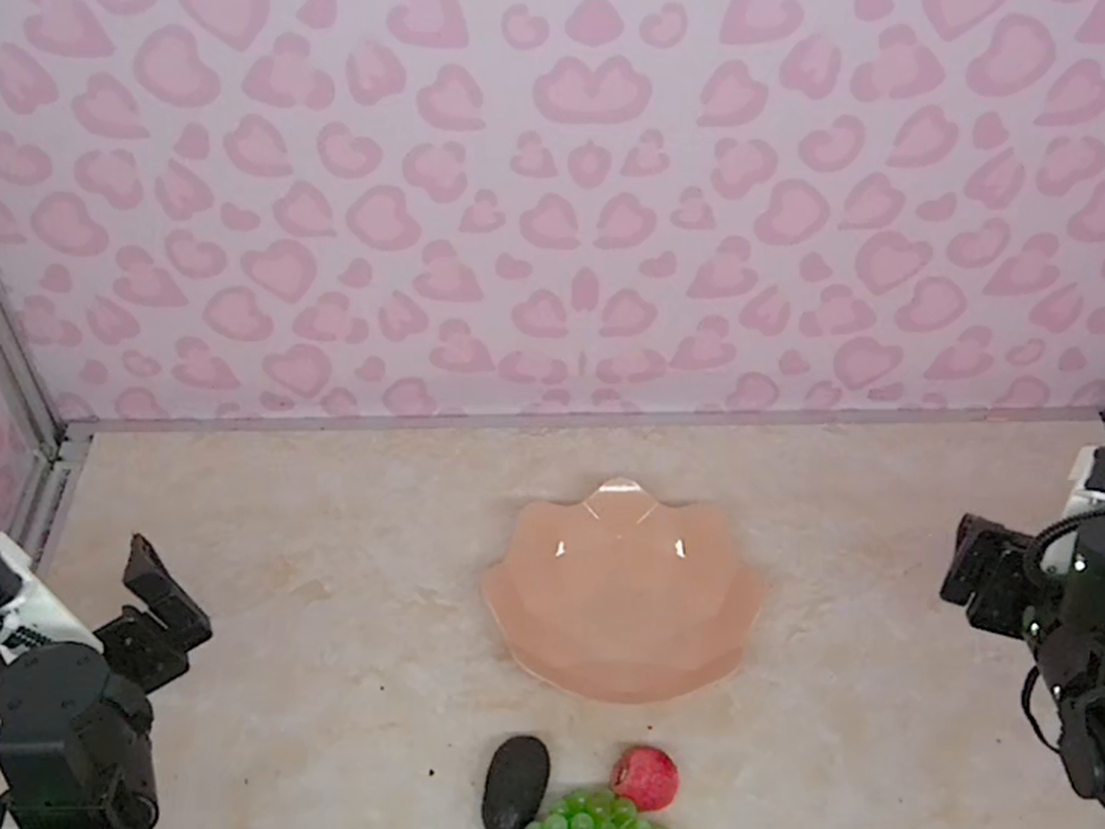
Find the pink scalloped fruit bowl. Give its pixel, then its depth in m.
(618, 592), 1.053 m
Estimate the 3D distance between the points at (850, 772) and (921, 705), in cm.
11.1
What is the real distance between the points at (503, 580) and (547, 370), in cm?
27.7
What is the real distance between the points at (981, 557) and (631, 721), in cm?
35.1
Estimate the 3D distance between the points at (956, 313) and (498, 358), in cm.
47.7
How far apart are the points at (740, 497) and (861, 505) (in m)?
0.125
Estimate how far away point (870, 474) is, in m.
1.202
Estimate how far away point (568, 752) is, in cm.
98.0
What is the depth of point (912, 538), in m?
1.139
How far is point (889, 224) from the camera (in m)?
1.085
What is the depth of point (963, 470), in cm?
120.2
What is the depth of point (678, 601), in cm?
106.3
